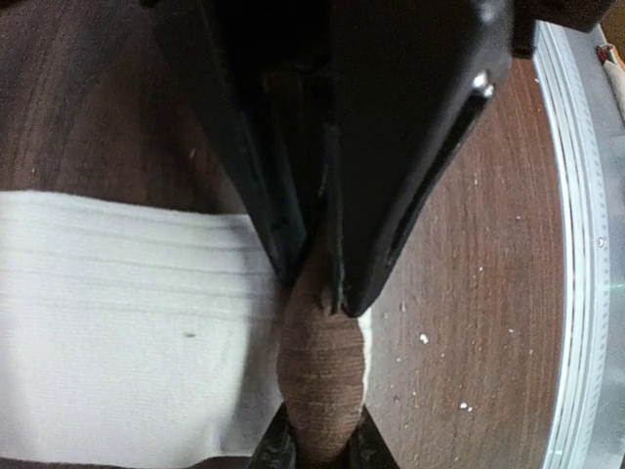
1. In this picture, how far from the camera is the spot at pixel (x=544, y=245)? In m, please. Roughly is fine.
0.18 meters
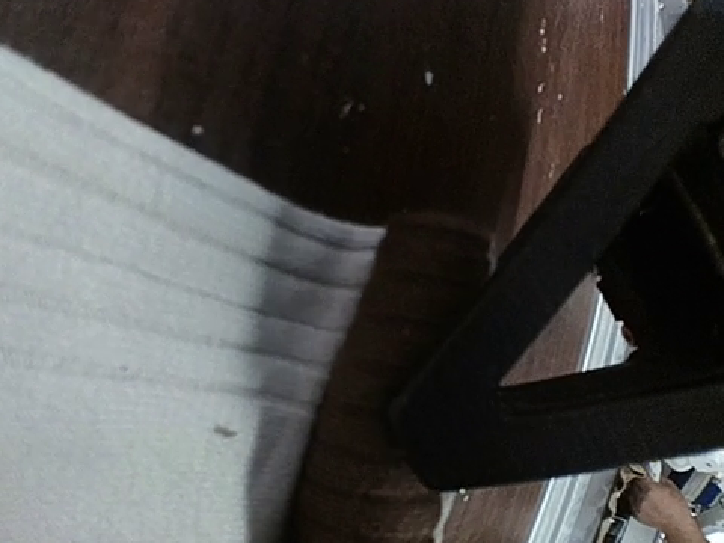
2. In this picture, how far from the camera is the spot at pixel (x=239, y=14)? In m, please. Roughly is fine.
0.06 meters
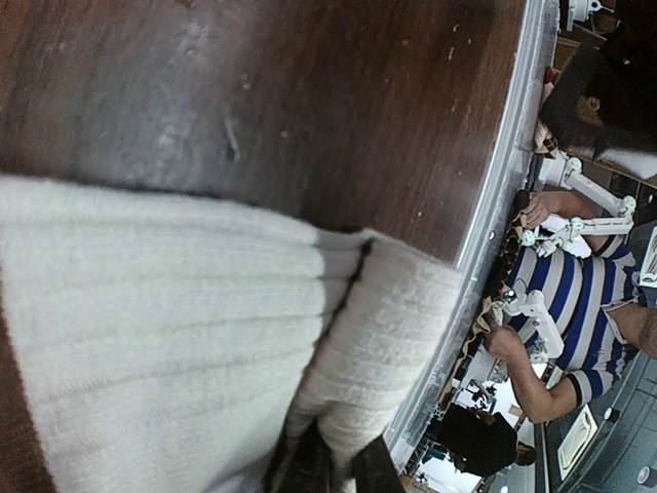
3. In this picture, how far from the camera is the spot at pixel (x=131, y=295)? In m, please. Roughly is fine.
0.04 meters
